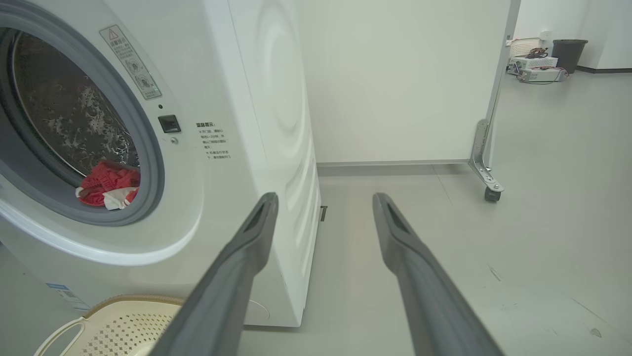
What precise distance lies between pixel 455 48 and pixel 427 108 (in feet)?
0.634

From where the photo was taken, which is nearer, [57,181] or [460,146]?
[57,181]

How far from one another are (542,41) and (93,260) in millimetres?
4068

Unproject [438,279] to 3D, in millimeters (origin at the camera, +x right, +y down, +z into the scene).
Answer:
(36, 24, 70)

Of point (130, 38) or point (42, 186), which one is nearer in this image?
point (130, 38)

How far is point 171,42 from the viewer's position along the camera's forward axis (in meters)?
0.237

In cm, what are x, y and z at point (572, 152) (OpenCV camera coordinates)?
(118.7, -19.6, 104.4)

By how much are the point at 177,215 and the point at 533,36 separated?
151.91 inches

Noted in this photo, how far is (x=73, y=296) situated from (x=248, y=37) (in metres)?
0.712

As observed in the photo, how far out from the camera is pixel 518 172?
95.9 cm

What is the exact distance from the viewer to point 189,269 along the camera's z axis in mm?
437

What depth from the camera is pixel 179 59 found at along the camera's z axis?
24.4 centimetres

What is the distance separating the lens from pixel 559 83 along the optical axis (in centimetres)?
213.2

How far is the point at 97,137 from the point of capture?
633 millimetres

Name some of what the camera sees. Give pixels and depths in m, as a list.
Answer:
- dark bin (568,53): 2.369 m

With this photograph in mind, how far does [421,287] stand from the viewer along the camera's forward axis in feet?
0.224

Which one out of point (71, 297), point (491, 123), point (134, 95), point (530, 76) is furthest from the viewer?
point (530, 76)

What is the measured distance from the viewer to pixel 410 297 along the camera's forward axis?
7.1 cm
